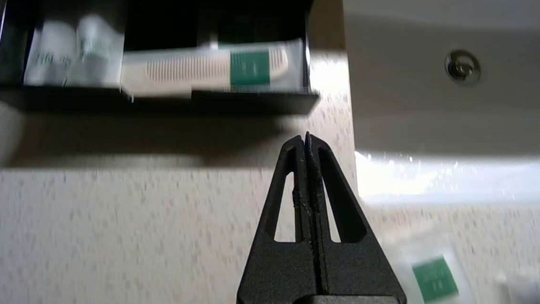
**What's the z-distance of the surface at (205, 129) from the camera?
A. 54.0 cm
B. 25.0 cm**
B

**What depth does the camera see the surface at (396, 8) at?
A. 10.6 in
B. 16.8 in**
B

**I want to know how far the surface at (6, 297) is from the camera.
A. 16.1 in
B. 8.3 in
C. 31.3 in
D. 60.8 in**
B

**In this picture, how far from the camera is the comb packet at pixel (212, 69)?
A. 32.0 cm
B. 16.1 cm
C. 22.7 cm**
C

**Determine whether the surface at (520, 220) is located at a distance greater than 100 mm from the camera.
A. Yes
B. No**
A

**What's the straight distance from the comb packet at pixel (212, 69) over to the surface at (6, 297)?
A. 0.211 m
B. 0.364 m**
A

